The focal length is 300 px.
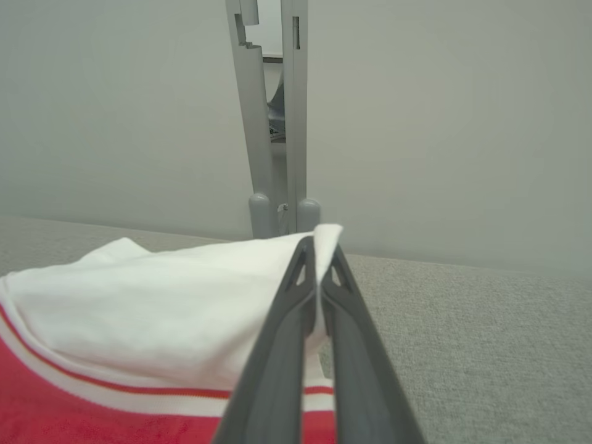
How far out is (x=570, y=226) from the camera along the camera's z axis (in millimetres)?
456

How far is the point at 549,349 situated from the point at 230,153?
17.45 inches

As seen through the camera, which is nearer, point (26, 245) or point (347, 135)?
point (26, 245)

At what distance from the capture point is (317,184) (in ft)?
1.616

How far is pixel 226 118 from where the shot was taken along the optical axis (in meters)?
0.454

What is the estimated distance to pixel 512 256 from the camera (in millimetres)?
498

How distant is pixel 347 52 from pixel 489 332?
1.118 feet

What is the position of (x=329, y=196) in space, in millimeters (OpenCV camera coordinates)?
(57, -42, 505)

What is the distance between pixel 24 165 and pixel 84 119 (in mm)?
190

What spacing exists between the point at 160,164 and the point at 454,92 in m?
0.460

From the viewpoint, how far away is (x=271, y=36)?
1.206ft

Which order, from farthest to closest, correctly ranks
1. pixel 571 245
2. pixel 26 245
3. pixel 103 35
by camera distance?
1. pixel 571 245
2. pixel 103 35
3. pixel 26 245

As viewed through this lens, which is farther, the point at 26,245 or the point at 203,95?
the point at 203,95

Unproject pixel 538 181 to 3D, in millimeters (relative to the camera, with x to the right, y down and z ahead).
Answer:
(360, -60, 431)

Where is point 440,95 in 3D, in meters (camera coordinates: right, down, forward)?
(0.188, -0.163, 0.384)

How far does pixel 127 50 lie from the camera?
41.0 centimetres

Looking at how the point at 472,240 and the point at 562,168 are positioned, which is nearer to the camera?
the point at 562,168

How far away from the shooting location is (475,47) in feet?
1.132

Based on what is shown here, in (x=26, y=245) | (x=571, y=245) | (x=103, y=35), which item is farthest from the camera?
(x=571, y=245)

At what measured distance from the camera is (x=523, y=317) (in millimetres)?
203

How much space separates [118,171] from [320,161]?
0.358m

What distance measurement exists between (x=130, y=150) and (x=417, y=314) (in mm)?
506

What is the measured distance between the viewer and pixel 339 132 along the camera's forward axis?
436mm
